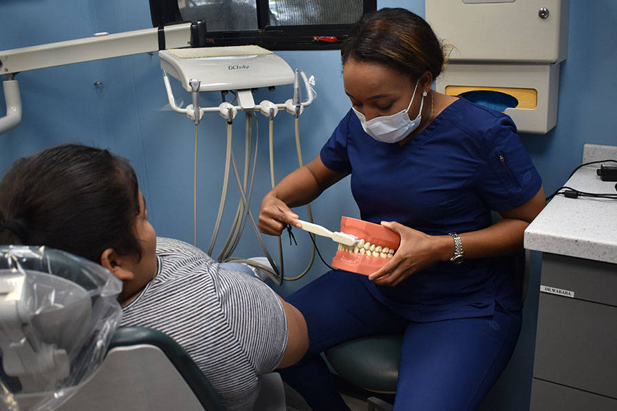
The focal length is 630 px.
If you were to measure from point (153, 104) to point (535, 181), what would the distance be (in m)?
1.53

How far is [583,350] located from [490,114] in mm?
519

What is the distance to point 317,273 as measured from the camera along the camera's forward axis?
218cm

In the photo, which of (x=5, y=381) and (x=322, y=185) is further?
(x=322, y=185)

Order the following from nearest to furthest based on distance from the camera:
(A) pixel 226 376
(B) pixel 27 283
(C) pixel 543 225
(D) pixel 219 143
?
(B) pixel 27 283 < (A) pixel 226 376 < (C) pixel 543 225 < (D) pixel 219 143

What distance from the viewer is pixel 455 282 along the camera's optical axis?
1.43 m

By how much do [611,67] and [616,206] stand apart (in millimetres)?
384

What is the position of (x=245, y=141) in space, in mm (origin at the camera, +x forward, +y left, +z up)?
(2104, 210, 213)

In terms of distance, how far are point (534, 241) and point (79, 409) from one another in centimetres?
84

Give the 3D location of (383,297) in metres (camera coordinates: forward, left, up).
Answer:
(1.52, -0.18, -0.22)

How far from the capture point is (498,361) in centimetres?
135

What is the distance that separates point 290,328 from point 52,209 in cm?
47

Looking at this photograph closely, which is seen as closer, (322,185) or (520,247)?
(520,247)

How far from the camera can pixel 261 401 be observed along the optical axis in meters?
1.19

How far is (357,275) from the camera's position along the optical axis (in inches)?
62.9

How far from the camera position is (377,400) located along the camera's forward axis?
1.89 metres

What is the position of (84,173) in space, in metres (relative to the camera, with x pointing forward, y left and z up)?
(0.84, 0.30, 0.04)

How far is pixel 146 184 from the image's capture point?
8.41ft

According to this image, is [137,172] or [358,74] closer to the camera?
[358,74]

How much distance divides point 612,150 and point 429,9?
559 millimetres

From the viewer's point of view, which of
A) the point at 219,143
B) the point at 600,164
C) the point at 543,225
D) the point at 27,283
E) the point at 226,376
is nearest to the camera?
the point at 27,283

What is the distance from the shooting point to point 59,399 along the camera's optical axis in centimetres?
72

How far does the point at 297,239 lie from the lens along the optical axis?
7.18ft
